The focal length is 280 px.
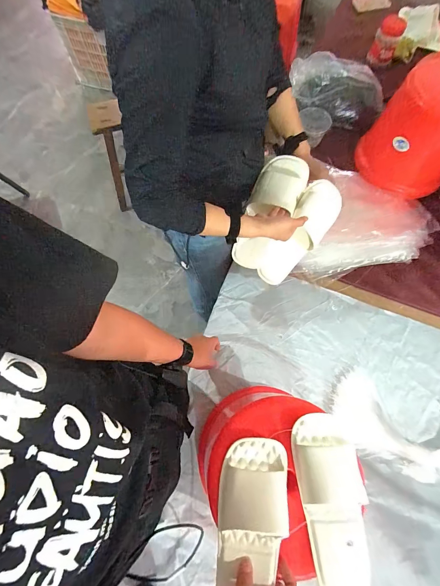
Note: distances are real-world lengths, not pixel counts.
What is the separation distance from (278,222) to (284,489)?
0.451 meters

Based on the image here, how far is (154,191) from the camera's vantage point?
1.577ft

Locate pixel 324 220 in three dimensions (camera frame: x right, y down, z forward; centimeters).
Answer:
(25.6, -17.6, 69.1)

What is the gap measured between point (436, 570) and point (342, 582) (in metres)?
0.400

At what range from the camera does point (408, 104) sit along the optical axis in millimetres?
766

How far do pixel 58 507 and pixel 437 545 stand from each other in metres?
0.791

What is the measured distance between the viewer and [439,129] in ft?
2.493

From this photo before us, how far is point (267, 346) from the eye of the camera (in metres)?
0.763

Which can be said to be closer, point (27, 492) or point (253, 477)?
point (27, 492)

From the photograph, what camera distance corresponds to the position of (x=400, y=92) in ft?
2.535

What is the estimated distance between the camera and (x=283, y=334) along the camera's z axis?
77.3 centimetres

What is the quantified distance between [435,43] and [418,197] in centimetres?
72.8

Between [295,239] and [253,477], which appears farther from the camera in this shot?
[295,239]

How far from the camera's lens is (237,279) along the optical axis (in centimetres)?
83.7

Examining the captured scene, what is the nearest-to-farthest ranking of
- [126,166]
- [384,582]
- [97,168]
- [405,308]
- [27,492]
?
[27,492], [126,166], [384,582], [405,308], [97,168]

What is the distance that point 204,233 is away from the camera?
551 mm

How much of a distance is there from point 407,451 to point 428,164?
79.5 cm

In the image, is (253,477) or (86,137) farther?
(86,137)

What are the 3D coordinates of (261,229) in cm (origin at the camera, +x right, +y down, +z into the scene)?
(8.2, -12.7, 56.4)

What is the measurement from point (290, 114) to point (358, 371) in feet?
2.271

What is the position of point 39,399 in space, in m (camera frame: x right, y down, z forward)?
(-0.143, 0.085, 0.225)

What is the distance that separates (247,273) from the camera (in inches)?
32.94

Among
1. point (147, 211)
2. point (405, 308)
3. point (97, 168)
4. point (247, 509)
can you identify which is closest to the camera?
point (247, 509)
